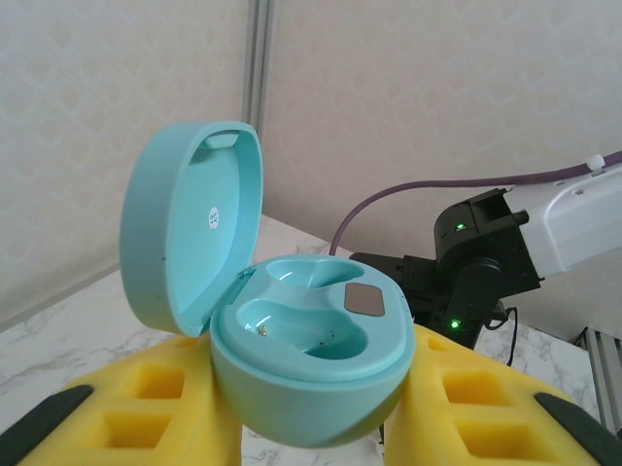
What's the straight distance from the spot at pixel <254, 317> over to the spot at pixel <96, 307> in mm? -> around 541 millimeters
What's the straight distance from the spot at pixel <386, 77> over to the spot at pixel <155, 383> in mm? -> around 684 millimeters
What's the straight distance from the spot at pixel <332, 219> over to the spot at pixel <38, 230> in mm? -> around 531 millimeters
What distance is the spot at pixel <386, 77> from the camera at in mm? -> around 664 millimeters
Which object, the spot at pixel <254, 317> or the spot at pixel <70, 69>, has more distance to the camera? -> the spot at pixel <70, 69>
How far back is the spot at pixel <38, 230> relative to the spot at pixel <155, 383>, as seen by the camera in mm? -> around 426 millimeters
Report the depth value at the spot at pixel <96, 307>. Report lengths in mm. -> around 530 millimeters
